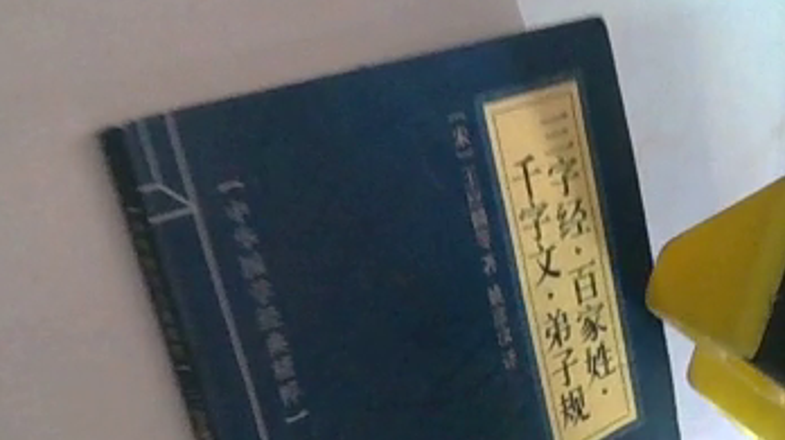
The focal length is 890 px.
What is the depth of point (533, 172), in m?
0.216
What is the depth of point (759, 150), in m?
0.328
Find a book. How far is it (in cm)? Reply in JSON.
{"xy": [395, 258], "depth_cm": 19.1}
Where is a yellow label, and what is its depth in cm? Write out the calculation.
Location: (535, 129)
Endpoints: (529, 93), (602, 439)
Size in the image = √((602 − 529)² + (439 − 93)²) = 354 px
Physical size ≈ 9.3 cm
Distance from the camera = focal length × physical size ÷ size in the image = 890 × 9.3 ÷ 354 = 23.4 cm
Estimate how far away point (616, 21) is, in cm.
26.6
